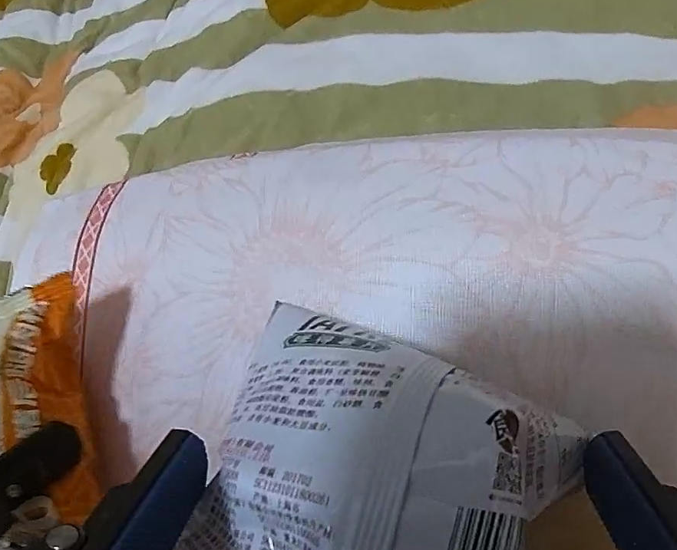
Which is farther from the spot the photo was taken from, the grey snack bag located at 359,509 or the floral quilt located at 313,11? floral quilt
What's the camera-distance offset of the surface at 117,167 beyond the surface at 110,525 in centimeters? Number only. 36.7
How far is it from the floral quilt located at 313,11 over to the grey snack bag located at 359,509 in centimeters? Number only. 45.6
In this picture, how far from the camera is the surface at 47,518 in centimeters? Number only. 13.2
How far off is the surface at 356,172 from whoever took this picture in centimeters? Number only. 16.4
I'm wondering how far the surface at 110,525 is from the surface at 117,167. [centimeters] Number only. 43.9
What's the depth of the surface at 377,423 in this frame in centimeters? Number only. 8.8
